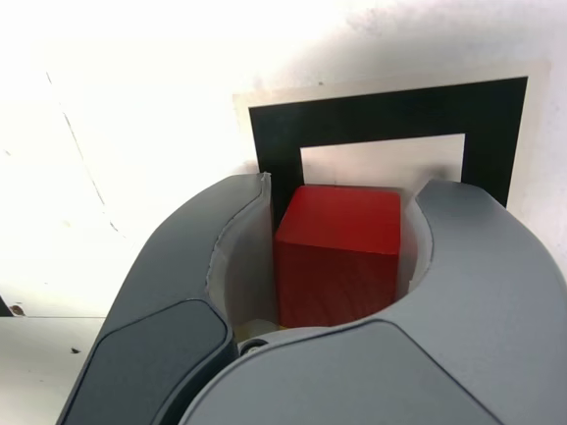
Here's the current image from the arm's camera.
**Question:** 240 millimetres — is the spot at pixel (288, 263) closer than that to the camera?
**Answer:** yes

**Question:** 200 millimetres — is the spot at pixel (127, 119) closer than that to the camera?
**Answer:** yes

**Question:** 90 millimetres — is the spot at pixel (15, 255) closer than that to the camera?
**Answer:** no

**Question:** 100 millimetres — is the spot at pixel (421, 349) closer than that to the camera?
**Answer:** yes

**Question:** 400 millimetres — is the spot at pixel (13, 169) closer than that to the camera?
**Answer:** yes

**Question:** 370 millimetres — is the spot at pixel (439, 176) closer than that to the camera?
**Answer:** yes

